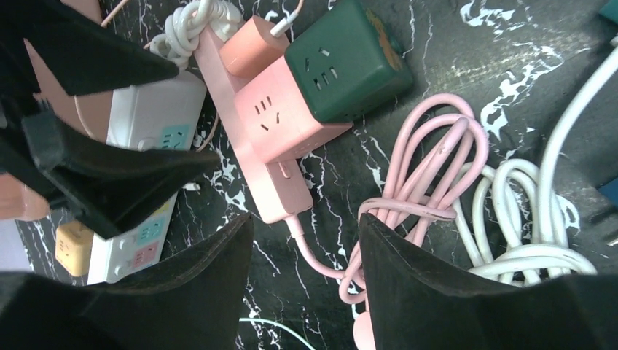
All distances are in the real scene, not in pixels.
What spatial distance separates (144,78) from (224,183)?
139 mm

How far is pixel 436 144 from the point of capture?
236 mm

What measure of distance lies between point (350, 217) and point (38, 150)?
0.219 metres

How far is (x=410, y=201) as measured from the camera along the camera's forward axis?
0.219 meters

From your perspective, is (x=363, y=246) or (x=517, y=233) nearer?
(x=363, y=246)

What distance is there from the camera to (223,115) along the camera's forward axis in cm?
26.3

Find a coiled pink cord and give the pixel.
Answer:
[437,161]

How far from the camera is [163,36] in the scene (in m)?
0.261

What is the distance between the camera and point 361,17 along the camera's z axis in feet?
0.582

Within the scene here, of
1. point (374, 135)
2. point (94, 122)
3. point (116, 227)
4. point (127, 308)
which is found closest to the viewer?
point (127, 308)

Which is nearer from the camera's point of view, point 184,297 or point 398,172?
point 184,297

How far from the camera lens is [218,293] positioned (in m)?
0.091

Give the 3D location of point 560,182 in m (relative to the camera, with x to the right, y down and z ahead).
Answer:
(0.164, 0.003, 0.204)

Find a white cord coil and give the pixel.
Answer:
(525, 219)

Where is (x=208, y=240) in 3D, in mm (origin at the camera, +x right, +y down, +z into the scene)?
(-33, 21, 103)

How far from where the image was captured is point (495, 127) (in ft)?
0.707

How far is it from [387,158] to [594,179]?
13.1 centimetres

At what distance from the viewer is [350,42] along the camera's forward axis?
0.593 ft

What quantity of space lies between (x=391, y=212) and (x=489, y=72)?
115mm
